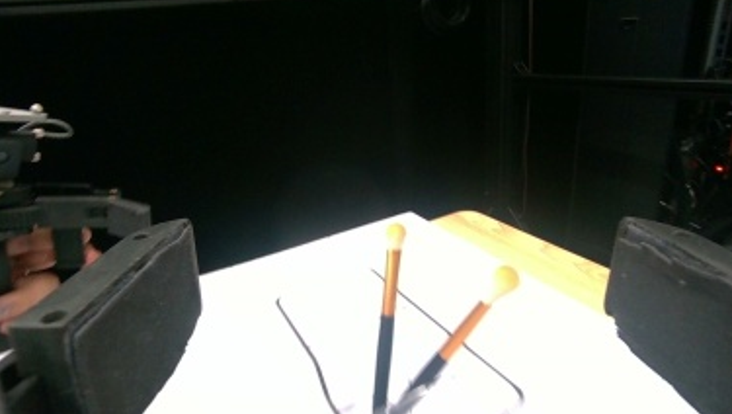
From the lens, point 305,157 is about 117.8 centimeters away.
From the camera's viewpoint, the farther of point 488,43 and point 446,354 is point 488,43.
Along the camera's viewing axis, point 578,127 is 140.7 centimeters out.
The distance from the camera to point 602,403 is 27.5 centimeters.
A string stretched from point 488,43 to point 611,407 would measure 122.9 centimeters.
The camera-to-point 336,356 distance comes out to 27.7 centimeters.
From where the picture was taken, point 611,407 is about 27.2 centimeters away.
